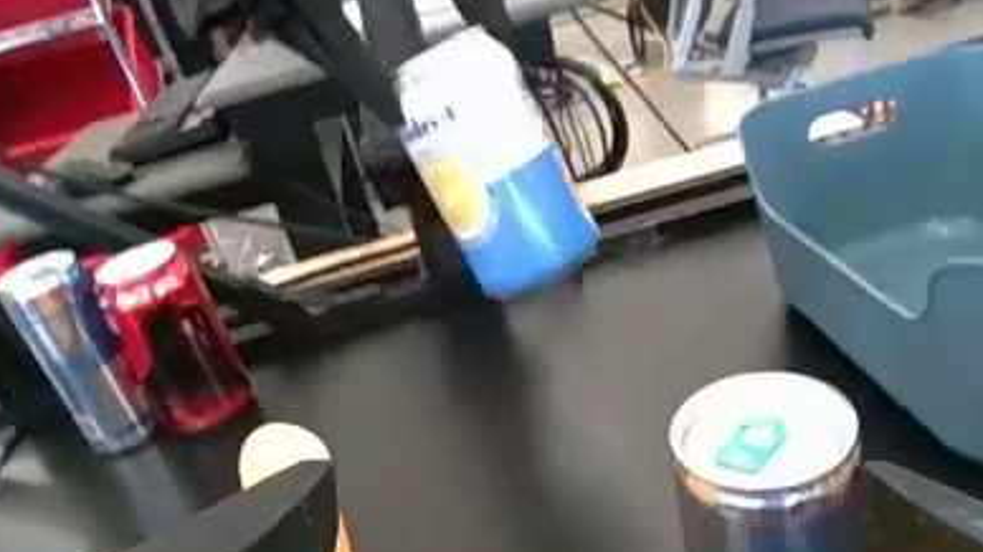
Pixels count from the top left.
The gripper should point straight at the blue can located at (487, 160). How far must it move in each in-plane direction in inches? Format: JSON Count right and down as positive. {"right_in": -0.9, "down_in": -0.3}
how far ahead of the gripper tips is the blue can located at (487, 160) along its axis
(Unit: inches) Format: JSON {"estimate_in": 11.3}
